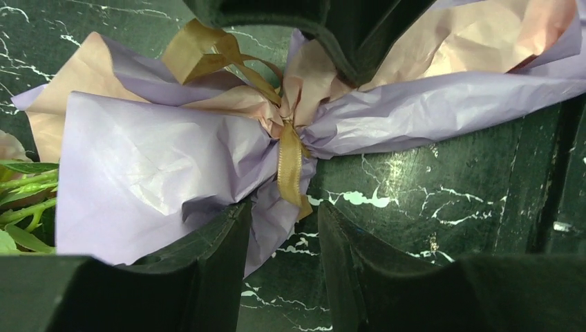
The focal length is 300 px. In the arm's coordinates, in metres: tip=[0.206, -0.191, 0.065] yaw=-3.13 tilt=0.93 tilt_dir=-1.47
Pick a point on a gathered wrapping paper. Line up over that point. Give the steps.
Gathered wrapping paper: at (165, 158)
Going straight down, the gripper lands at: (284, 203)
Offset right in the picture ≈ -0.045 m
Offset up in the picture ≈ 0.022 m
Picture right, in the arm's axes = (cos(yaw), sin(yaw)) = (cos(-3.13), sin(-3.13)) = (-1.000, -0.012)
Picture up, in the arm's axes = (-sin(yaw), cos(yaw)) = (0.012, -1.000)
Move = offset right · picture right + offset up · picture up = -0.045 · (-1.000, -0.012) + 0.022 · (0.012, -1.000) = (0.045, -0.021) m
Target = tip + move = (0.206, -0.191) + (0.045, -0.021) = (0.251, -0.212) m
Distance to move = √(0.045² + (-0.021)²) = 0.050 m
Lined up already (within 0.02 m)? 0.050 ≥ 0.02, so no
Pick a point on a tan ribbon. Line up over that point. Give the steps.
Tan ribbon: at (186, 59)
Going straight down, the gripper lands at: (284, 203)
Offset right in the picture ≈ -0.030 m
Offset up in the picture ≈ 0.057 m
Picture right, in the arm's axes = (cos(yaw), sin(yaw)) = (cos(-3.13), sin(-3.13)) = (-1.000, -0.012)
Picture up, in the arm's axes = (-sin(yaw), cos(yaw)) = (0.012, -1.000)
Move = offset right · picture right + offset up · picture up = -0.030 · (-1.000, -0.012) + 0.057 · (0.012, -1.000) = (0.031, -0.057) m
Target = tip + move = (0.206, -0.191) + (0.031, -0.057) = (0.237, -0.248) m
Distance to move = √(0.031² + (-0.057)²) = 0.065 m
Lined up already (within 0.02 m)? 0.065 ≥ 0.02, so no
